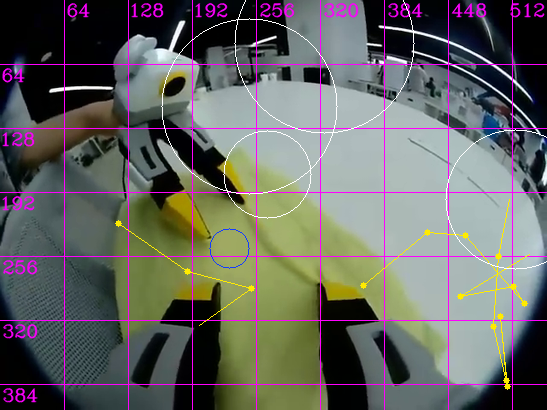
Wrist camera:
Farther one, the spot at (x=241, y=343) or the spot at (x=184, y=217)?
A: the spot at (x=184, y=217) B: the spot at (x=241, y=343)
A: the spot at (x=184, y=217)
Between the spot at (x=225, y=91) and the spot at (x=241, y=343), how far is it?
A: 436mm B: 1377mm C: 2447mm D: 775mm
B: 1377mm
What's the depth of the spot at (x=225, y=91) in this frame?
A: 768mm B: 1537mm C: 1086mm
C: 1086mm
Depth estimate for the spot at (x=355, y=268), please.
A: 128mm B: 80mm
A: 128mm
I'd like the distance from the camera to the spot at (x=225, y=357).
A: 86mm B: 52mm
A: 86mm
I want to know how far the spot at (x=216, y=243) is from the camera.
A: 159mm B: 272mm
A: 159mm
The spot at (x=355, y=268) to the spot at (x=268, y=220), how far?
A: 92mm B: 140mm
A: 92mm
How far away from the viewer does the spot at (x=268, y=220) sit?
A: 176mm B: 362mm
A: 176mm
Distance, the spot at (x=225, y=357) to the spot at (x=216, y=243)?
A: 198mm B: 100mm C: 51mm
B: 100mm
